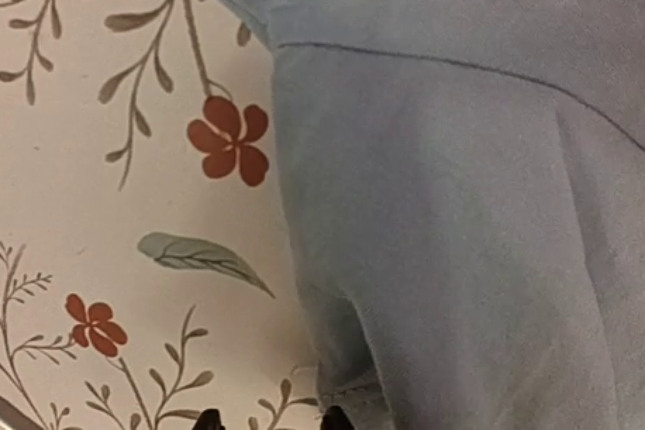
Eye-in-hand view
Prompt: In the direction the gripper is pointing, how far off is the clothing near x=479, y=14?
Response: 1.6 cm.

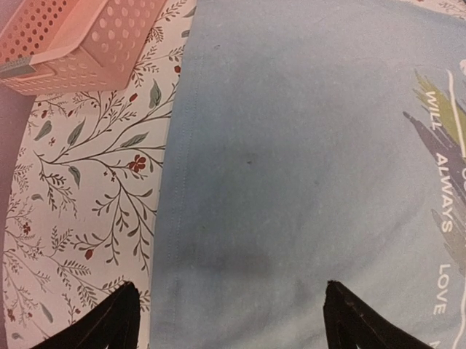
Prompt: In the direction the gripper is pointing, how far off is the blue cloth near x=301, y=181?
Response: 9.3 cm.

